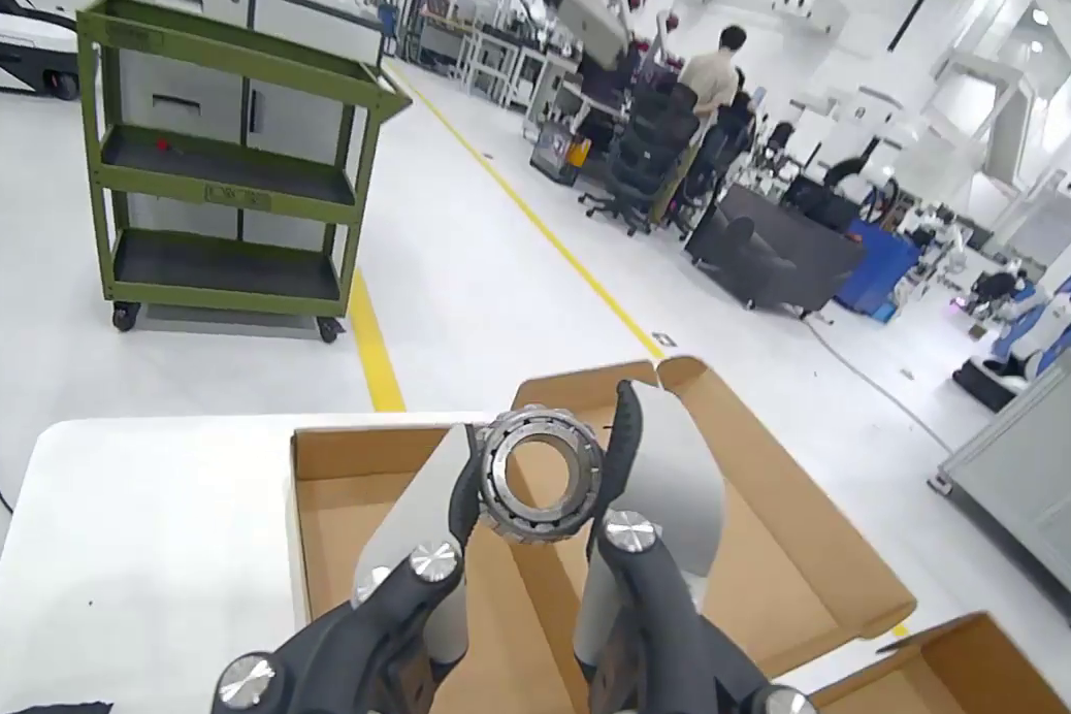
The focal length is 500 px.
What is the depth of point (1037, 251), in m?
4.471
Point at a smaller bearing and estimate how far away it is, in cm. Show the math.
Location: (525, 523)
Endpoints: (541, 408), (541, 542)
Apparent size = 542 − 408 = 134 px
True size ≈ 3.3 cm
Distance = focal length × true size / apparent size = 500 × 3.3 / 134 = 12.3 cm
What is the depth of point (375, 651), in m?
0.073
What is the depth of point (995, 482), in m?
2.367
